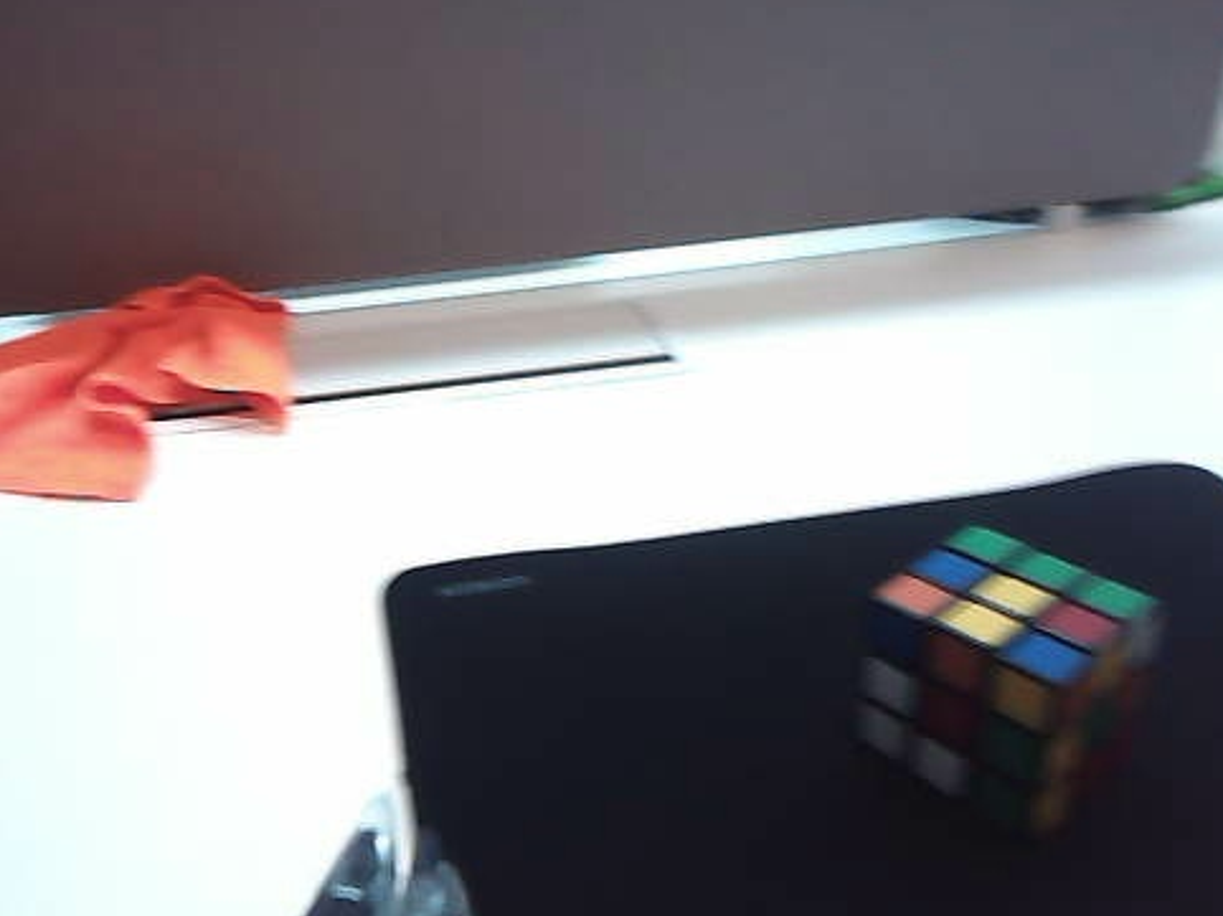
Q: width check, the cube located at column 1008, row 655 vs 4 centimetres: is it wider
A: Yes.
